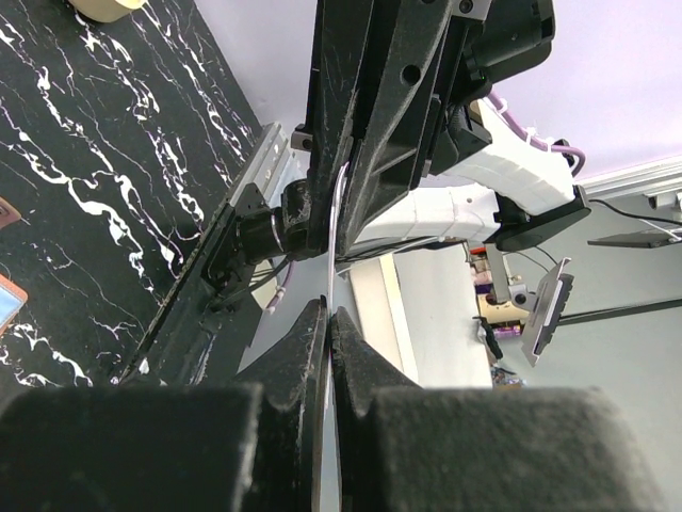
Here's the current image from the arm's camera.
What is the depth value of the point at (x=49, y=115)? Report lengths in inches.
13.0 inches
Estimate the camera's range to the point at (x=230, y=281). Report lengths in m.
0.490 meters
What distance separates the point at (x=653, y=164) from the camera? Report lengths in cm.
69.8 centimeters
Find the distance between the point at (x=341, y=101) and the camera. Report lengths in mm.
174 millimeters
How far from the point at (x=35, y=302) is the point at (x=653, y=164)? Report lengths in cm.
87.5 centimeters
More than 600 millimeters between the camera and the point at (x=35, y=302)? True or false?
false
